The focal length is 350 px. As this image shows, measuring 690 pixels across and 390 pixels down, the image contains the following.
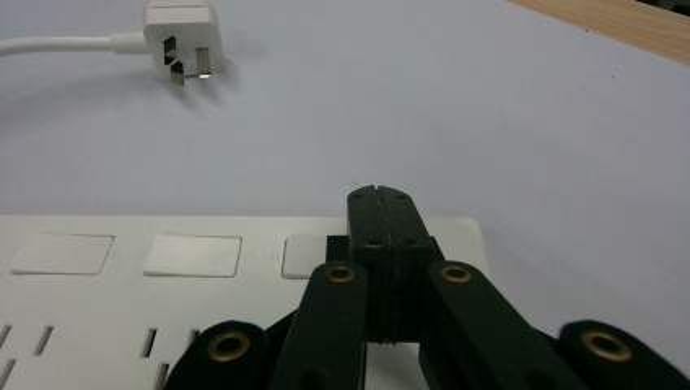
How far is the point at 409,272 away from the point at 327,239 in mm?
37

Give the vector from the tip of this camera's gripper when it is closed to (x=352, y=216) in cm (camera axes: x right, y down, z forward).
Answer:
(-0.7, -0.3, -2.1)

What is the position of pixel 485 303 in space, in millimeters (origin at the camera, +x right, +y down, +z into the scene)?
(25, 19, 62)

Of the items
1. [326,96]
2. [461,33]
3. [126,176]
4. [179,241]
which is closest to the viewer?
[179,241]

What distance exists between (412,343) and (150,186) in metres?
0.13

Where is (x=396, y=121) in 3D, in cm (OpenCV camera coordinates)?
(2.6, -3.7, 17.5)

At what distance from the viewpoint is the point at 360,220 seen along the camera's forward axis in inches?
3.50

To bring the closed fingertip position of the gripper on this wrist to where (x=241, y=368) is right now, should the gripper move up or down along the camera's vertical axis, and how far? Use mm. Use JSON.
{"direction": "down", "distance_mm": 18}

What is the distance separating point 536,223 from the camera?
141 millimetres

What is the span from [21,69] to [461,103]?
9.99 inches

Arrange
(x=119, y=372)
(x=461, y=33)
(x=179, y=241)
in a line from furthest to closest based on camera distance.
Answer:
(x=461, y=33) → (x=179, y=241) → (x=119, y=372)

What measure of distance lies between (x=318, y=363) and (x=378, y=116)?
0.14 m

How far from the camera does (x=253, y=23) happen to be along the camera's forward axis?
0.739 feet

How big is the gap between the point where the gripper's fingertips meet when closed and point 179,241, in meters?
0.06

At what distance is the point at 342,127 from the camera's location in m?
0.17

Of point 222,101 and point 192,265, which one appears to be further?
point 222,101

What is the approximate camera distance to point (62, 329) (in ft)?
0.33

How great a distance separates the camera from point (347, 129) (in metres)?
0.17

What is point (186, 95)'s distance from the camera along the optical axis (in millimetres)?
191

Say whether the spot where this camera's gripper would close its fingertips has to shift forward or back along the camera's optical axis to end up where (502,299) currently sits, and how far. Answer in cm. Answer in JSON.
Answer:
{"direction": "back", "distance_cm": 5.0}

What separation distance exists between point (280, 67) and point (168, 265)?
13.3cm

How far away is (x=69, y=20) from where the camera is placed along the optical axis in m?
0.23

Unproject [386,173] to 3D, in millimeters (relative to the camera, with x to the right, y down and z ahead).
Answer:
(19, -10, 158)

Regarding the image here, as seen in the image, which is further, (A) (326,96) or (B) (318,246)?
(A) (326,96)

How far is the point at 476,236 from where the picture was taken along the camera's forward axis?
0.11 metres

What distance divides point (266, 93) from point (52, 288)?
12.6 cm
